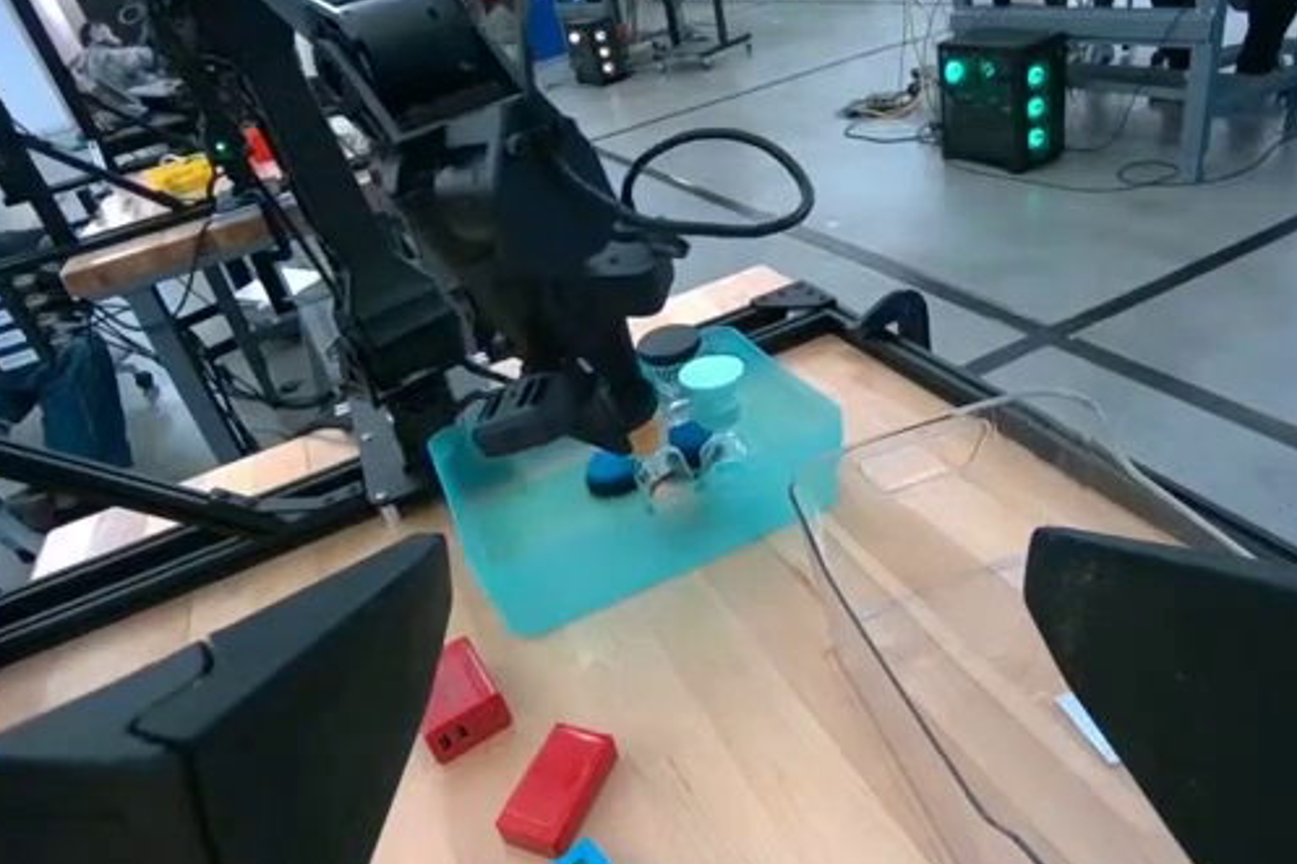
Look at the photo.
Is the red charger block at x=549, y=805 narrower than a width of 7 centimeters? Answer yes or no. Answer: yes
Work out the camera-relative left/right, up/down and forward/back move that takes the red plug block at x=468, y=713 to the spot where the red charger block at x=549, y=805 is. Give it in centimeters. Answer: 5.1 right, then 2.7 down, then 5.0 back
